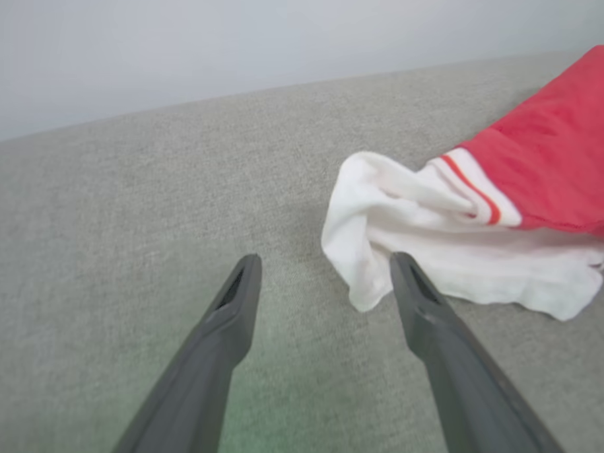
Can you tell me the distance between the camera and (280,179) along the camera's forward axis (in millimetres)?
223

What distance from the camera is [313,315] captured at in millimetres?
164

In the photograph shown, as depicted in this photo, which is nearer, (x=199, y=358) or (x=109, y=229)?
(x=199, y=358)

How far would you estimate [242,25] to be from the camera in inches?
12.96

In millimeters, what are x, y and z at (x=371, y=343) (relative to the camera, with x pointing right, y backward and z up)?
(32, -154, -55)

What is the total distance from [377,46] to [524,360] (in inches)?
14.16

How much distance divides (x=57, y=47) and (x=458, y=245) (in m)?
0.38

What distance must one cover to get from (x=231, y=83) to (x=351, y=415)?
0.35 meters

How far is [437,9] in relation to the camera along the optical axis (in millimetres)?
354

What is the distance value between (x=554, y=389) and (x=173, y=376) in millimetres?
156

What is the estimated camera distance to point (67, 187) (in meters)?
0.24

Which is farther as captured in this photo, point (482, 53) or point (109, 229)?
point (482, 53)

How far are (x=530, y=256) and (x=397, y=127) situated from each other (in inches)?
5.15

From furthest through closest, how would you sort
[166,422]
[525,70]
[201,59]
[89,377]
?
[201,59], [525,70], [89,377], [166,422]

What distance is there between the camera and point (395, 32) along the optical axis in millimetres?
365

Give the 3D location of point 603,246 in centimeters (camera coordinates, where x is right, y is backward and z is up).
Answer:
(16.0, -16.1, -1.1)

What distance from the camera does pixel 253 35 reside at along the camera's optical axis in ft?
1.11

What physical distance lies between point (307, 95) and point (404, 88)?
0.09 metres

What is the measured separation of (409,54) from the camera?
0.39 metres

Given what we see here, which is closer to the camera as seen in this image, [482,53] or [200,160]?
[200,160]

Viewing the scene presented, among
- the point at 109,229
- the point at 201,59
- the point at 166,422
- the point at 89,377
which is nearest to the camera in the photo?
the point at 166,422

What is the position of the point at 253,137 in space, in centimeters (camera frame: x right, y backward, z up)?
(-3.8, -25.2, 6.8)

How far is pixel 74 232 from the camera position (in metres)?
0.22
